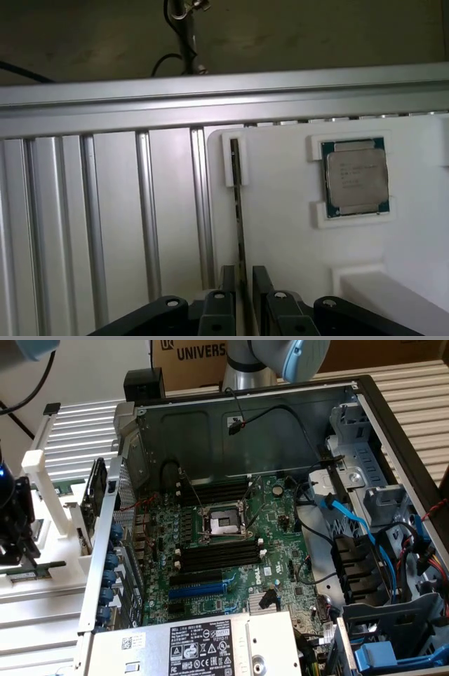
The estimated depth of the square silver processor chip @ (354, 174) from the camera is 186 millimetres.
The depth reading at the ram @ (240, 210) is 189 millimetres.
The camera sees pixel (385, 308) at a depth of 143 millimetres.
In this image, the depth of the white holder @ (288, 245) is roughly 196 millimetres.
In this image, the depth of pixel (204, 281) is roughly 201 millimetres.
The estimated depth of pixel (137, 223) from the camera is 199 millimetres.
